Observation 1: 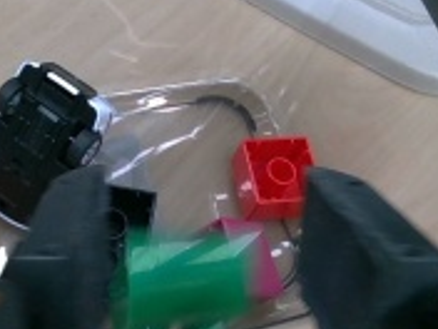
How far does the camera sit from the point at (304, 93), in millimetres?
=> approximately 294mm
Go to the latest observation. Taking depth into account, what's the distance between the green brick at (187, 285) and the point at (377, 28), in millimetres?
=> approximately 229mm
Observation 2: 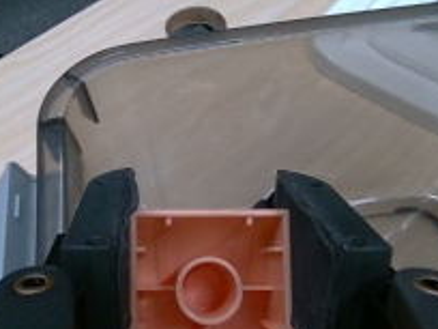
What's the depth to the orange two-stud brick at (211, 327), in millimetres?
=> approximately 84mm
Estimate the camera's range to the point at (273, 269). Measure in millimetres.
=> approximately 88mm
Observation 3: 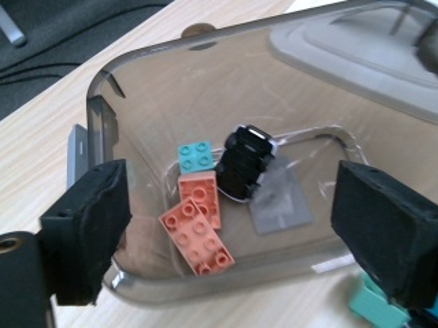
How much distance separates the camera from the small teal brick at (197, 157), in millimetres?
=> approximately 278mm
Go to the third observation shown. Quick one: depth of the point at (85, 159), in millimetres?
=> approximately 195mm
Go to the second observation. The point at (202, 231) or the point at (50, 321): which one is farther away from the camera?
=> the point at (202, 231)
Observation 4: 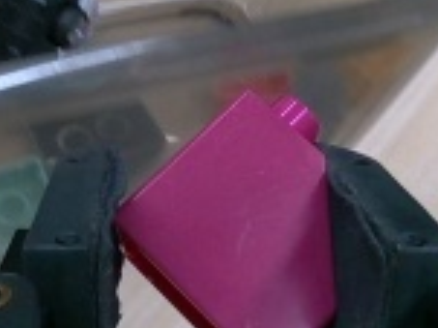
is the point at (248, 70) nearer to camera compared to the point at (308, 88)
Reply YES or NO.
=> YES
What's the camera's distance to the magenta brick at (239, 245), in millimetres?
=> approximately 95mm
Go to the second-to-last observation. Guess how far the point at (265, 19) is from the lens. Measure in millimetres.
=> approximately 209mm
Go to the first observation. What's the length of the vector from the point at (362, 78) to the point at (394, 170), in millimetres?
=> approximately 56mm
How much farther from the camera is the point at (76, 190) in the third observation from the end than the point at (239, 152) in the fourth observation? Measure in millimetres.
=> 60mm
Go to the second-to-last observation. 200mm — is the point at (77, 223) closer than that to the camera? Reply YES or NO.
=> YES
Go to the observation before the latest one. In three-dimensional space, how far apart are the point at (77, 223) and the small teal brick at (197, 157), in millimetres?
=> approximately 214mm
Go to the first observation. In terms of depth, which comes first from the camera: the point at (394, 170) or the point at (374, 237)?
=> the point at (374, 237)
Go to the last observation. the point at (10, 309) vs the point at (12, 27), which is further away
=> the point at (12, 27)
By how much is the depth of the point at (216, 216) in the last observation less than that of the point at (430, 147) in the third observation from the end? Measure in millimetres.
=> 228mm
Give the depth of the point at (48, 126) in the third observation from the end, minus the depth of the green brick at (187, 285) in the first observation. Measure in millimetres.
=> 35mm
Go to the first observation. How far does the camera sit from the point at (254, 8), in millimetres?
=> approximately 312mm
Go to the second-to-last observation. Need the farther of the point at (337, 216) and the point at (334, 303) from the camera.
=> the point at (334, 303)
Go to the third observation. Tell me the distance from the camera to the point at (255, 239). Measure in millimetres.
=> approximately 265mm
